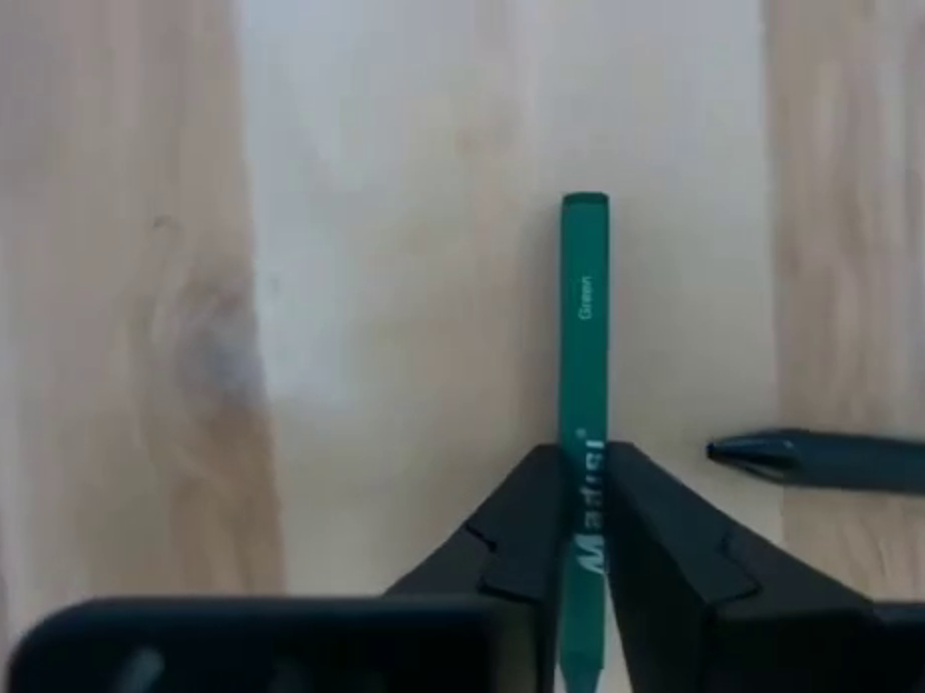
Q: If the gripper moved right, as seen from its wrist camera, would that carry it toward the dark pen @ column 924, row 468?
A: Yes.
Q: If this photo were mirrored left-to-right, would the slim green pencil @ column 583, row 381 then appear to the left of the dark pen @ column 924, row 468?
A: No.
